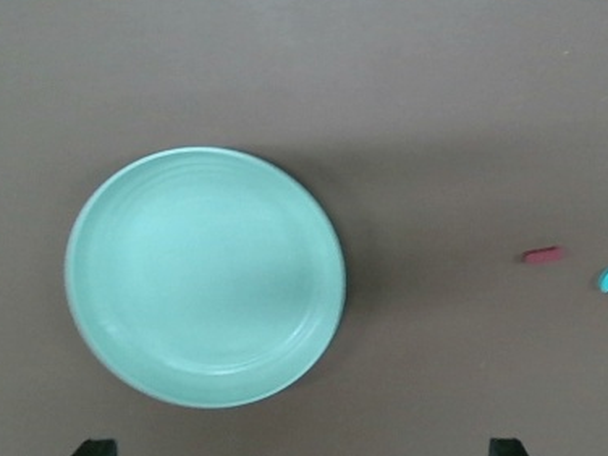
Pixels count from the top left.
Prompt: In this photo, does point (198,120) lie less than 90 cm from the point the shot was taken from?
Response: Yep.

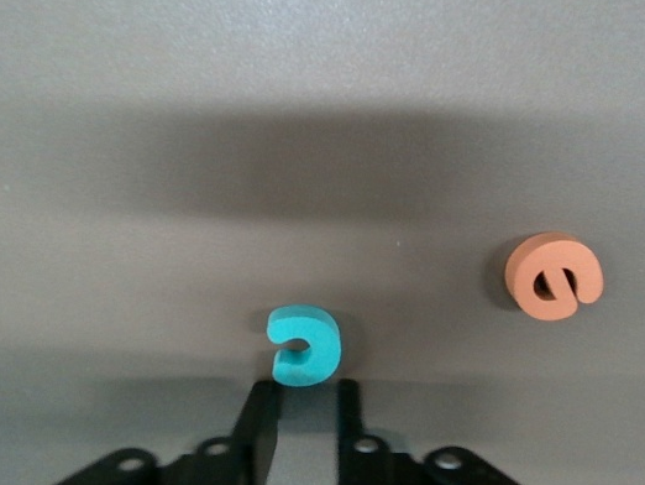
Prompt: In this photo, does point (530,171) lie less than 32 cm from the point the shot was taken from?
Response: Yep.

